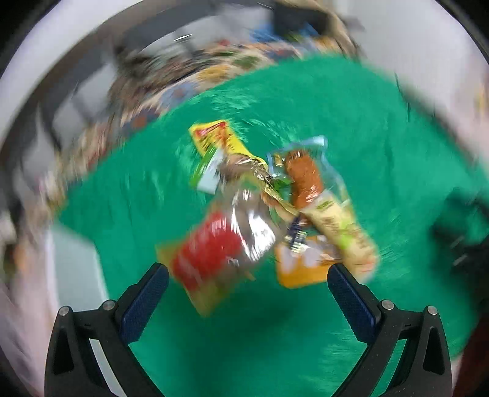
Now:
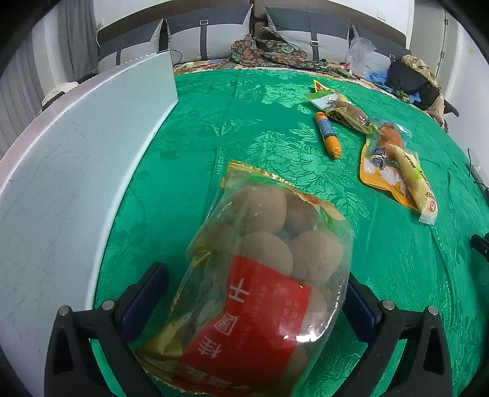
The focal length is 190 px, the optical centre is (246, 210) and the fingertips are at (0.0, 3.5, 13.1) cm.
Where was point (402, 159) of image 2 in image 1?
[321, 227]
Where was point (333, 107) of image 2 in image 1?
[224, 182]
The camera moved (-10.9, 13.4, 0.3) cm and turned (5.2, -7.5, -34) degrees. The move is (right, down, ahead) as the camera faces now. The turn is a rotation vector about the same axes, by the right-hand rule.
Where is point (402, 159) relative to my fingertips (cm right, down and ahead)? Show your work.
In image 1: (321, 227)
Lens distortion: too large to triangulate
Depth ~ 15.1 cm
Right of the camera ~ 17.3 cm
Down from the camera ~ -5.6 cm
Offset = (right, down, depth) - fingertips = (17.3, -5.6, 15.1) - (0.0, 3.5, 13.1) = (17.3, -9.1, 2.0) cm
Is that point where the fingertips would close? no
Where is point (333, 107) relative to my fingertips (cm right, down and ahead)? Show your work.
In image 1: (224, 182)
Lens distortion: too large to triangulate
Depth ~ 21.7 cm
Right of the camera ~ 12.2 cm
Down from the camera ~ -14.4 cm
Offset = (right, down, depth) - fingertips = (12.2, -14.4, 21.7) - (0.0, 3.5, 13.1) = (12.2, -17.9, 8.6) cm
Is that point where the fingertips would close? no
